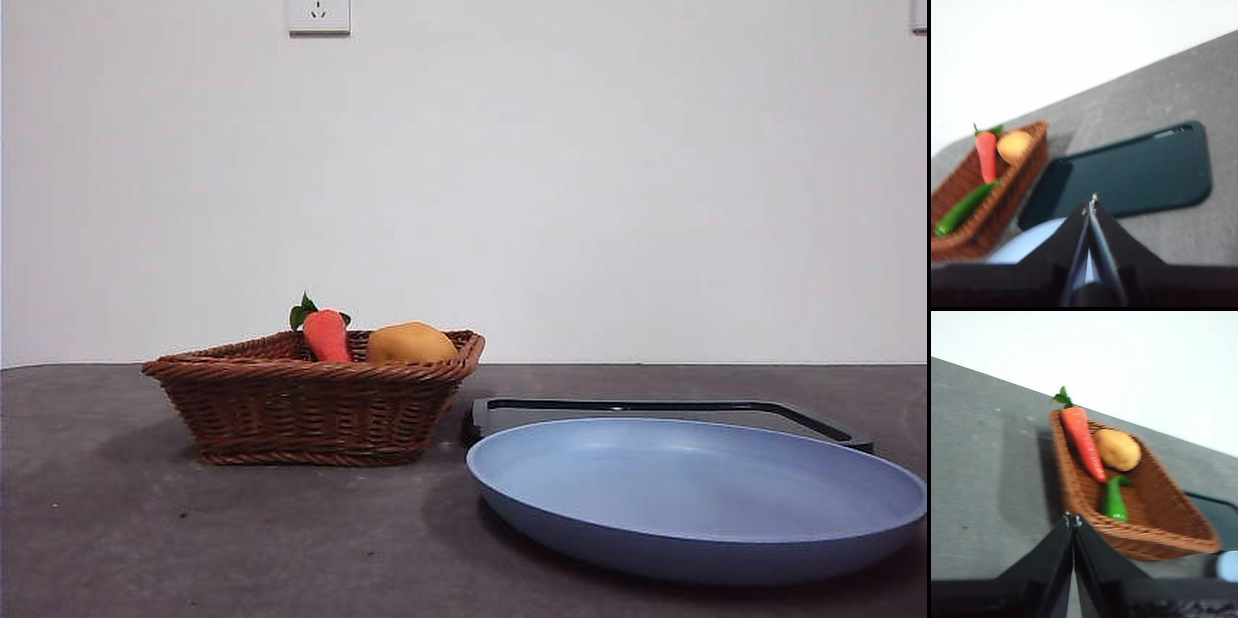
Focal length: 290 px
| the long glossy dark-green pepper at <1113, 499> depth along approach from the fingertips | 22cm |
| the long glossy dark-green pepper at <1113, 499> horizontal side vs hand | Right |
